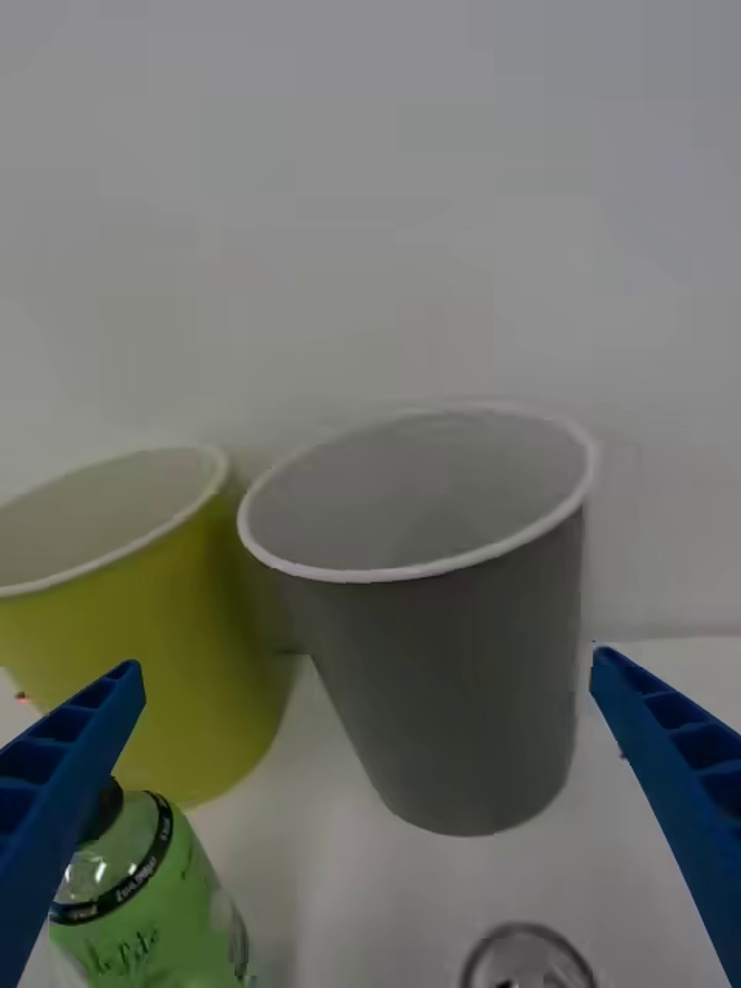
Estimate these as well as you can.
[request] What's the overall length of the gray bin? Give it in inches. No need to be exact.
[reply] roughly 11 inches
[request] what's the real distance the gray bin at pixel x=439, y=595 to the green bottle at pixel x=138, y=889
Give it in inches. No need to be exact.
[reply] roughly 7 inches
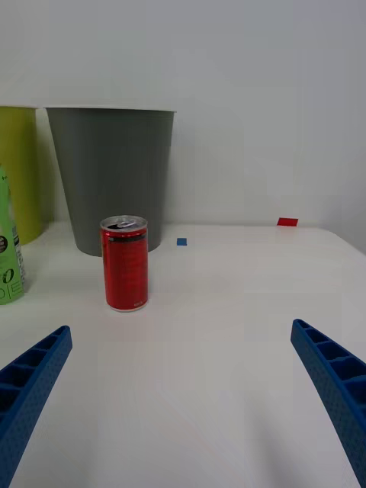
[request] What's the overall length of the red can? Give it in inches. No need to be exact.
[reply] roughly 4 inches
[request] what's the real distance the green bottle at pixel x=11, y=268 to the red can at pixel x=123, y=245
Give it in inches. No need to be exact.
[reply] roughly 6 inches
